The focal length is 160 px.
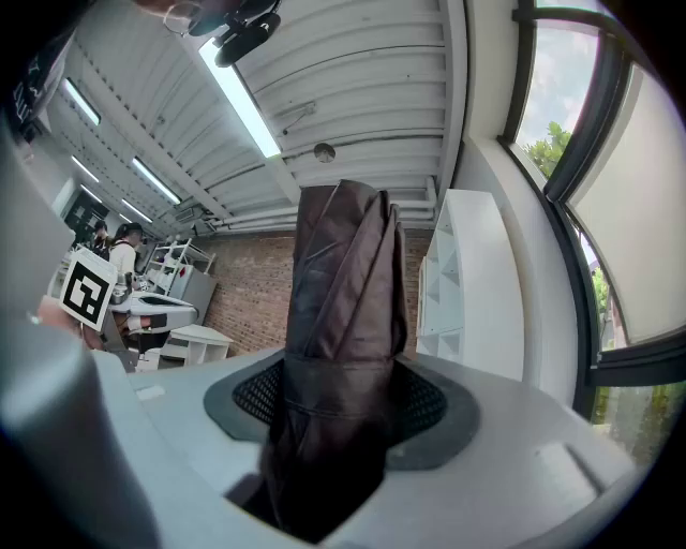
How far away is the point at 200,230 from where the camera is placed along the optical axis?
9.406 feet

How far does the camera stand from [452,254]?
2.087 feet

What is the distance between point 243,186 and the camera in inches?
81.22

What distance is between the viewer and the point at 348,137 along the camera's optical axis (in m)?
1.299

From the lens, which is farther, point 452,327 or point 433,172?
point 433,172

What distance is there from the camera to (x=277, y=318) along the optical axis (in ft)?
5.949

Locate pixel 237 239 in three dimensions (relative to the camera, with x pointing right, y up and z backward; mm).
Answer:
(-1915, 539, -2655)

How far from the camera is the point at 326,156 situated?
117.3cm

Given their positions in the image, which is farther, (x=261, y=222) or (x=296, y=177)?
(x=261, y=222)

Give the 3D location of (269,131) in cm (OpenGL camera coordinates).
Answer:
(-58.3, 110.9, -101.0)

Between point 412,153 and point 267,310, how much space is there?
2.387 metres

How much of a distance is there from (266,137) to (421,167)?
150.9 centimetres

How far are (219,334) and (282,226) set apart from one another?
1.749 meters

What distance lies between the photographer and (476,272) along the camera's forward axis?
0.481 m

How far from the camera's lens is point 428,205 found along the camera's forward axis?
1410mm

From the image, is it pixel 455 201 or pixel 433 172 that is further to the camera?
pixel 433 172

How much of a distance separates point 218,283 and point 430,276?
301.9 centimetres
